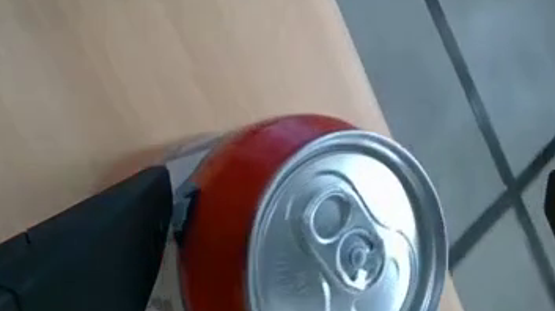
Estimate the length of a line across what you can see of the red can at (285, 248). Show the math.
Real span ≈ 6.1 cm
Endpoints: (178, 248), (445, 248)
Apparent span = 445 - 178 = 267 px
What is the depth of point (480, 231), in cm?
183.1
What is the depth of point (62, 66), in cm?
19.1
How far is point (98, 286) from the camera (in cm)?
7.7
